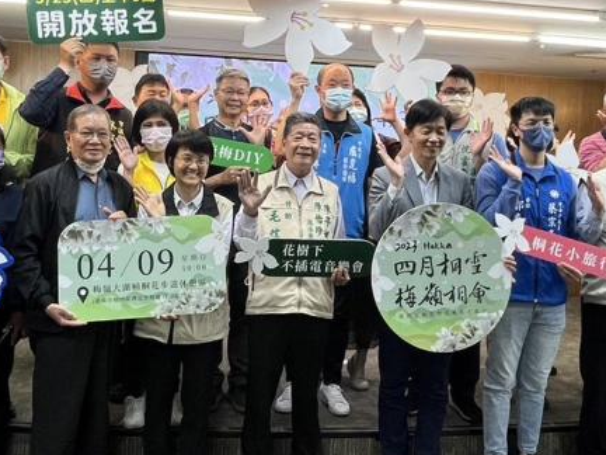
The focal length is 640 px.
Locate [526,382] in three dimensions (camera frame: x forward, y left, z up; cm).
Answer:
(270, -90, -60)

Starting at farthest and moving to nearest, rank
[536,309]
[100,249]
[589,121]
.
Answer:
1. [589,121]
2. [536,309]
3. [100,249]

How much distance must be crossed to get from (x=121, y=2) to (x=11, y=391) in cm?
199

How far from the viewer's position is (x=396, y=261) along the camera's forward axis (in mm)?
2368

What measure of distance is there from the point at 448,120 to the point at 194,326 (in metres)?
1.23

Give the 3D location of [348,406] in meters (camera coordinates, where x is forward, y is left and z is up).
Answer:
(3.13, -0.21, -0.81)

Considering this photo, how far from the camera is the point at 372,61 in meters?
7.54

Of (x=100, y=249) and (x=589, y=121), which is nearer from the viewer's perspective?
(x=100, y=249)

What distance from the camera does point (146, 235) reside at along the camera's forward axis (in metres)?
2.19

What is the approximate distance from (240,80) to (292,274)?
100 cm

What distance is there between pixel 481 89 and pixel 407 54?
6.24 metres

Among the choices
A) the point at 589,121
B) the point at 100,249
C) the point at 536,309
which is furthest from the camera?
the point at 589,121

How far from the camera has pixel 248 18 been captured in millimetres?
5341

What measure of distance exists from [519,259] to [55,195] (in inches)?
68.7

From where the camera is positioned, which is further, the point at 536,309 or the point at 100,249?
the point at 536,309

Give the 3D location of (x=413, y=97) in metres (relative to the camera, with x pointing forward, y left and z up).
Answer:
(2.50, -0.43, 0.52)

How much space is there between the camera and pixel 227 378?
335 centimetres

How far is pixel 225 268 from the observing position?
2.30 m

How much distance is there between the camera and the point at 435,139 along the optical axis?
239 centimetres

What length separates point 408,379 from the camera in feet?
8.54

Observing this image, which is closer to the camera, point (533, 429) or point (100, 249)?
point (100, 249)

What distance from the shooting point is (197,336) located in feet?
7.70

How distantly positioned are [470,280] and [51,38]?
1895 millimetres
